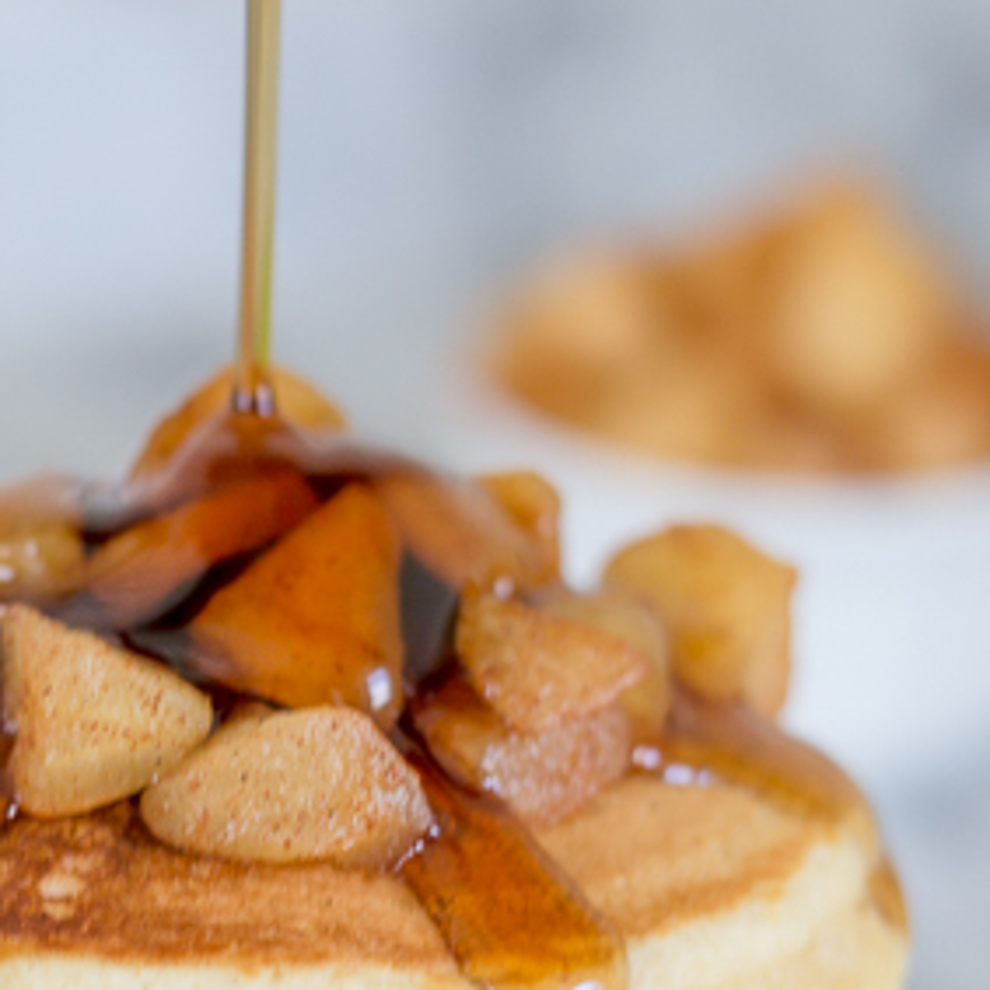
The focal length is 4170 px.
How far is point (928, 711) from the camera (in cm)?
60.5
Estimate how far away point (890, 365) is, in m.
0.61
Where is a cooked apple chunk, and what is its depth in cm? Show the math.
Pixel: (292, 792)
Opposite edges: (145, 795), (421, 792)
Apparent size = sqrt((421 - 145)**2 + (795 - 792)**2) = 276 px
Actual size ~ 2.3 cm
Depth = focal length * actual size / apparent size = 4170 * 2.3 / 276 = 34.8 cm
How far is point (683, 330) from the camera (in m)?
0.64
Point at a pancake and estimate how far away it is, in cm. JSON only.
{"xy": [278, 977], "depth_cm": 34.5}
